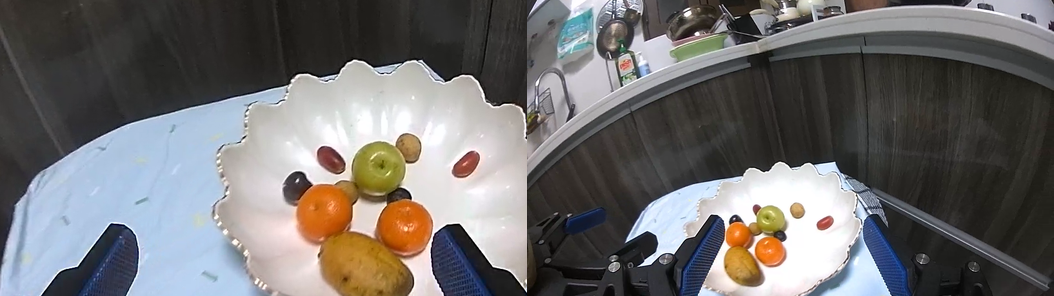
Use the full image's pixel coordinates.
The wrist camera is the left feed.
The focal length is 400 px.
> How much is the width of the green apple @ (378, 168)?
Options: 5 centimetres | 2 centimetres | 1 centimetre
5 centimetres
